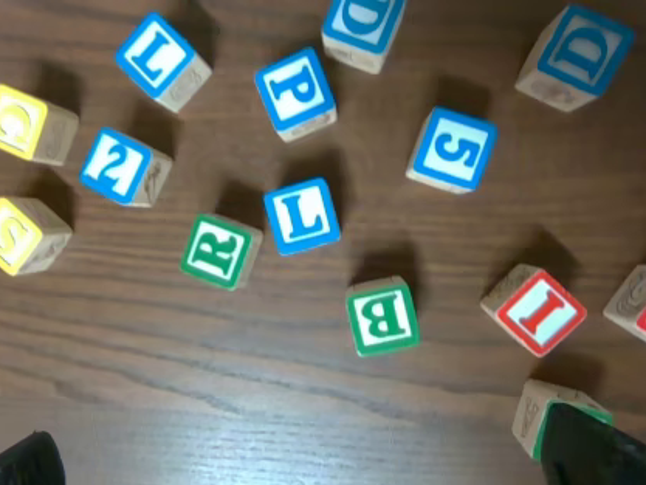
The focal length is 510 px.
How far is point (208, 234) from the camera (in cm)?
24.2
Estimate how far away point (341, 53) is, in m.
0.24
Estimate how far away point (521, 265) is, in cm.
24.5
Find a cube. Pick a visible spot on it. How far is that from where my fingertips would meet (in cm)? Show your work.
Where the fingertips would meet: at (283, 461), depth ≈ 9.5 cm
Cube: at (160, 61), depth ≈ 23.6 cm
Ahead = object depth - fingertip depth = 23.6 - 9.5 = 14.1 cm
Right of the fingertips ≈ -5.8 cm
Down from the fingertips ≈ -13.6 cm
Straight-line distance = √(ahead² + right² + down²) = √(14.1² + (-5.8)² + (-13.6)²) = 20.4 cm
